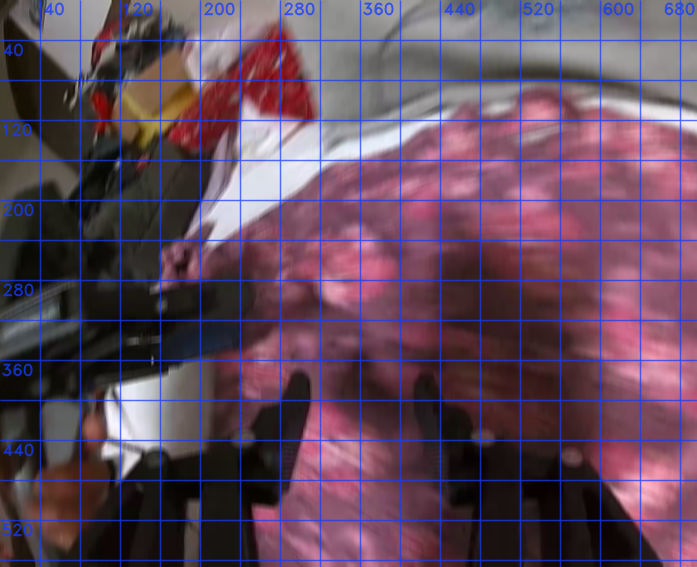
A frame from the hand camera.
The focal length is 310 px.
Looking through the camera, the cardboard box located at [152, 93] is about 64.5 cm away.
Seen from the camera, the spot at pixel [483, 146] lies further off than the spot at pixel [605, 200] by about 6.0 cm.
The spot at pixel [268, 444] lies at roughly 7.7 cm from the camera.
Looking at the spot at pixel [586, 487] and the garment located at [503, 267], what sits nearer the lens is the spot at pixel [586, 487].
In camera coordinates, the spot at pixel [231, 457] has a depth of 6.9 cm.
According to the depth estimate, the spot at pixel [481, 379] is 13.1 cm from the camera.
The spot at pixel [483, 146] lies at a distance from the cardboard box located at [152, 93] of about 93.6 cm.
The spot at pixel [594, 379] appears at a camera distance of 10.0 cm.
